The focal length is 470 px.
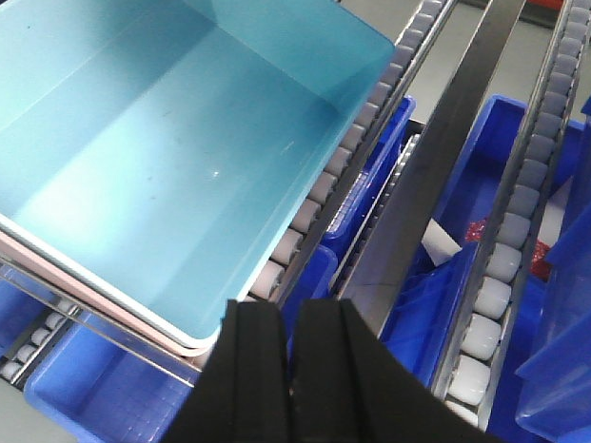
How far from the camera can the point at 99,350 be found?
868 mm

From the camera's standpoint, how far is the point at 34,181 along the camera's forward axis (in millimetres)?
366

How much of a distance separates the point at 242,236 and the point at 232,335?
306 millimetres

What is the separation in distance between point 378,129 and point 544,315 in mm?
231

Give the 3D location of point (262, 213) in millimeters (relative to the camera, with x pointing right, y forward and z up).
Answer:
(-30, 418, 7)

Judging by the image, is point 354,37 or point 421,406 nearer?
point 421,406

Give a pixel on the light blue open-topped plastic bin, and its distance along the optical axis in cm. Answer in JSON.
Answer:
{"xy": [172, 145], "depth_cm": 41.4}

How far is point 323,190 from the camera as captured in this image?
0.436 meters

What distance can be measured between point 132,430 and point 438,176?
72.9 centimetres

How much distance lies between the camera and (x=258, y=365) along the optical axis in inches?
3.56

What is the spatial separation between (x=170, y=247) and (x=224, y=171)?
85 mm

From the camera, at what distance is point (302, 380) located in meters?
0.086

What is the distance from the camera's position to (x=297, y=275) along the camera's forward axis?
0.404m

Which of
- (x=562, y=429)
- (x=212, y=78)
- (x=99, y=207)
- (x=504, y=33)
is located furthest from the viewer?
(x=504, y=33)

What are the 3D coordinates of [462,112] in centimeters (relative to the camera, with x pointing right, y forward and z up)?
(16.8, 47.4, 11.0)

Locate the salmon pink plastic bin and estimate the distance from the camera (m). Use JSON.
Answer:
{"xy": [106, 300], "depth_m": 0.306}

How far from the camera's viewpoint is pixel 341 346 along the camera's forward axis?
9.6cm

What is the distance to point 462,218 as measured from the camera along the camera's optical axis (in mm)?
1066

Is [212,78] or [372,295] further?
[212,78]
